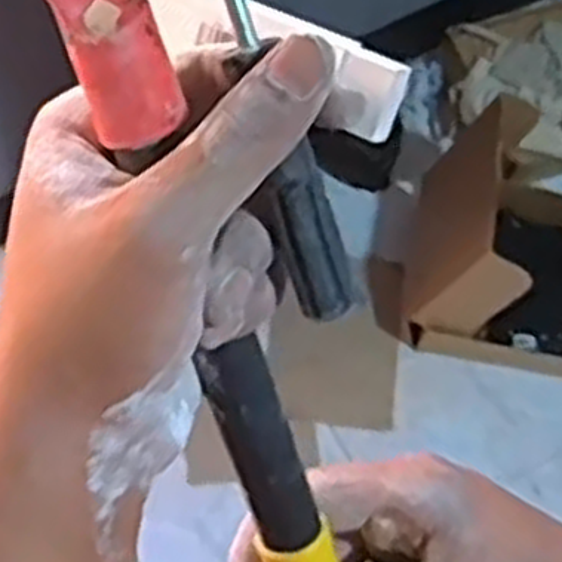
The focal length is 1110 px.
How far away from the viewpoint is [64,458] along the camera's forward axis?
0.984ft

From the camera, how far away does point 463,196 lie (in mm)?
1629

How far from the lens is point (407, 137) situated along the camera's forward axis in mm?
1861

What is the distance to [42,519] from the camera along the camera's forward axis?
0.991 feet

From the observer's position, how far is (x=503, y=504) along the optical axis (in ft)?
1.311

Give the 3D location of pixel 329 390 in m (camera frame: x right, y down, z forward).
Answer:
(0.072, 0.164, 1.724)

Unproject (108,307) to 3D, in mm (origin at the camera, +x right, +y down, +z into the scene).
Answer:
(-44, 7, 285)

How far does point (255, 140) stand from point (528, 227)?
149.9 cm

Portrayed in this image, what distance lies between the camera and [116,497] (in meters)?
0.319

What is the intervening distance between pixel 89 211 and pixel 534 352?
1.424 metres

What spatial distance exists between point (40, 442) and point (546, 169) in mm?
1522

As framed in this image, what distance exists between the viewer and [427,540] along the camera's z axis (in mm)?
388

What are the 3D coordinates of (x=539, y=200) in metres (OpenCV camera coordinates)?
(0.386, -0.123, 1.718)

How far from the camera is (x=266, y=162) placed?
0.943 ft

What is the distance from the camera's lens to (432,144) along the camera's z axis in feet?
6.169

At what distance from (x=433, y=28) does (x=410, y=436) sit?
70.4 centimetres
